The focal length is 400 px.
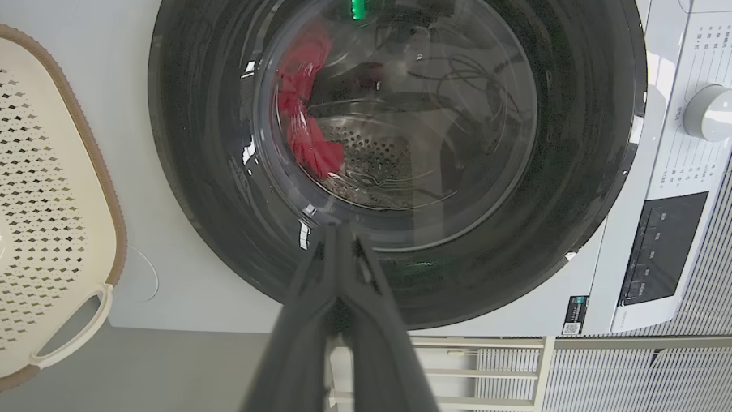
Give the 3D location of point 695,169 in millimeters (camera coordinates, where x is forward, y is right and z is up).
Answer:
(382, 316, 35)

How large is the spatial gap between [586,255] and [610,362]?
1472 mm

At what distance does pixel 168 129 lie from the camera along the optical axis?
361mm

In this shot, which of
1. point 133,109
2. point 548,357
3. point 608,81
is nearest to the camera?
point 608,81

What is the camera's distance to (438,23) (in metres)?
0.380

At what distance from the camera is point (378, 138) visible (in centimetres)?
46.9

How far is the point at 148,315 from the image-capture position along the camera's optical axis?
551mm

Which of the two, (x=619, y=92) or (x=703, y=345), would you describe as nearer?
(x=619, y=92)

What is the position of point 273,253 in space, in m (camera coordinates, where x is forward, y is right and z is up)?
(0.426, -0.099, -0.051)

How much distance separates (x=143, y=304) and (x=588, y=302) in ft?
1.842

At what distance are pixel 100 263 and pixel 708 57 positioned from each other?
61.9cm

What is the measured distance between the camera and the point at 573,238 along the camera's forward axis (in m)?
0.385

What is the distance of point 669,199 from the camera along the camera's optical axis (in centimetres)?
39.9

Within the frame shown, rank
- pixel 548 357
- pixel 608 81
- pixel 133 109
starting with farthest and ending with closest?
pixel 548 357, pixel 133 109, pixel 608 81

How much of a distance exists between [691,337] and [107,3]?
196.4cm

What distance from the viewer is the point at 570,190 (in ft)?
1.221

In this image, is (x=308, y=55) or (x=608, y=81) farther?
(x=308, y=55)

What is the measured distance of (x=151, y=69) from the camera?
338 millimetres

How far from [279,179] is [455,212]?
0.653 feet

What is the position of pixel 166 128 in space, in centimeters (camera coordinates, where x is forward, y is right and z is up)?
(36.1, -19.0, 7.3)

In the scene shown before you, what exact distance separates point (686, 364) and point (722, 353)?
13.4 centimetres

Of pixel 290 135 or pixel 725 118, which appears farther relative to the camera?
pixel 290 135

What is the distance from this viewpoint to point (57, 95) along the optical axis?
1.165ft
